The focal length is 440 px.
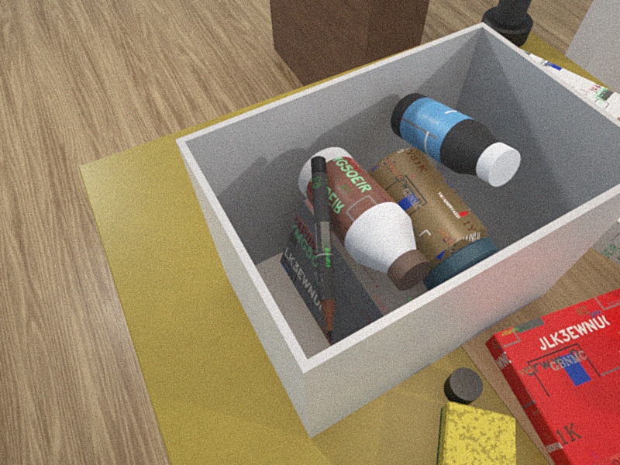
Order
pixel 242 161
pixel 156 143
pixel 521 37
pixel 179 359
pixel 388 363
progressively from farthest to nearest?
1. pixel 521 37
2. pixel 156 143
3. pixel 179 359
4. pixel 242 161
5. pixel 388 363

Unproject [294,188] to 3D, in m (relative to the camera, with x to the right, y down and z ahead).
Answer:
(-0.016, -0.044, 0.444)

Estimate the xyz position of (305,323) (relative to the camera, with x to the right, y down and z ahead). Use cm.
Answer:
(-0.5, 9.9, 47.8)

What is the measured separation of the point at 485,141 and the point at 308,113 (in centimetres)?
14.4

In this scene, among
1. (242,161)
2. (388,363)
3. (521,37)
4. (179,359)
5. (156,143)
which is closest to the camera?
(388,363)

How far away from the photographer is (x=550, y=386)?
412 mm

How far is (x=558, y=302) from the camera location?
19.26 inches

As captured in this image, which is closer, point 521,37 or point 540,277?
point 540,277

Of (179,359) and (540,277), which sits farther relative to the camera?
(179,359)

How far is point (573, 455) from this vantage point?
0.38 metres

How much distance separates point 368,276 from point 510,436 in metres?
0.19

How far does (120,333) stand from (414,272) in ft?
4.44

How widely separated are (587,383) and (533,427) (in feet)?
0.21

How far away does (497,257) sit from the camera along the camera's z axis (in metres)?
0.27

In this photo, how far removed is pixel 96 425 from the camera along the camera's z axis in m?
1.28

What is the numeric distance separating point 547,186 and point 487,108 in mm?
97

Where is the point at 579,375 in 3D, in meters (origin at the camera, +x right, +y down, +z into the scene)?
(0.255, 0.136, 0.417)

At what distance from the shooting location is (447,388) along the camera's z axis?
42.8 cm

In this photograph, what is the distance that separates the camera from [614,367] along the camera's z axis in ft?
1.38

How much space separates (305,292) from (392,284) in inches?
4.24

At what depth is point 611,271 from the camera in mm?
509

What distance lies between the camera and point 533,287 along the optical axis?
414 mm

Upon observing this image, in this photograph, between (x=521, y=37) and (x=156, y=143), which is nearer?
(x=156, y=143)
